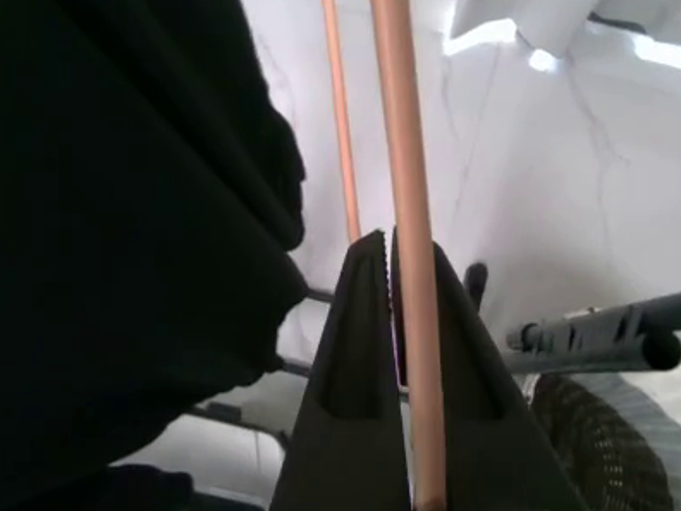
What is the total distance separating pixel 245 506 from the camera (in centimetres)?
73.3

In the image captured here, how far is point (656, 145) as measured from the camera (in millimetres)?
1091

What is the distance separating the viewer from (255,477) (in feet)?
2.463

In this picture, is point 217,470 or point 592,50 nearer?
point 217,470

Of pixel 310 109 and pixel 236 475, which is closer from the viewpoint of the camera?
pixel 236 475

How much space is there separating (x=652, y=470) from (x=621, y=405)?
0.125 metres

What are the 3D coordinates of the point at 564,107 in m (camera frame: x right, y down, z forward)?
(0.447, -0.295, 1.104)

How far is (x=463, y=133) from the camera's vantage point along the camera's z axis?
1.108 meters

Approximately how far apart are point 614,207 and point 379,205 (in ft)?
1.496

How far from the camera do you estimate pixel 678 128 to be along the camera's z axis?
1094mm

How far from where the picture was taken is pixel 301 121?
3.691 feet

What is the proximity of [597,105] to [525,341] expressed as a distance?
768 millimetres

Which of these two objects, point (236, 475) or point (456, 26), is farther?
point (456, 26)

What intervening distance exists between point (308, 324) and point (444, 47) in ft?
2.063

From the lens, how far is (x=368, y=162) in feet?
3.648

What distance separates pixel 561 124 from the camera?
109.9 centimetres

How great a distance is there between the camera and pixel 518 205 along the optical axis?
107.8 centimetres

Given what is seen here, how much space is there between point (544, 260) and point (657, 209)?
0.249 m

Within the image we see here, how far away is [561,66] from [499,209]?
32.3 centimetres

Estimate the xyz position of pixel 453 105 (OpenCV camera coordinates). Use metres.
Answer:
(0.227, -0.301, 1.119)

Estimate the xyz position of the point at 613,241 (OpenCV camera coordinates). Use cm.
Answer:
(52.3, -2.7, 106.2)
